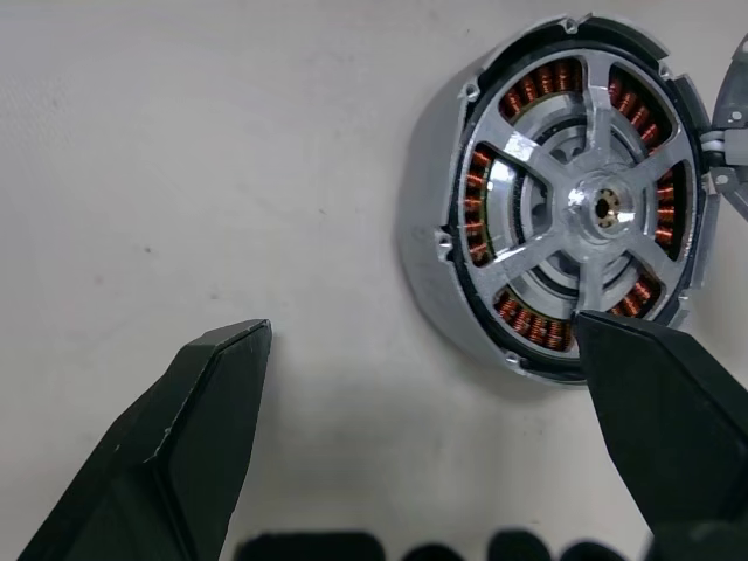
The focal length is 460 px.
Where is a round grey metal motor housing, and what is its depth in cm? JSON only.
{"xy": [561, 198], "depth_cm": 11.5}
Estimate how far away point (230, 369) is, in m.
0.079
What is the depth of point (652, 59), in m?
0.119
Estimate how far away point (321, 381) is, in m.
0.118
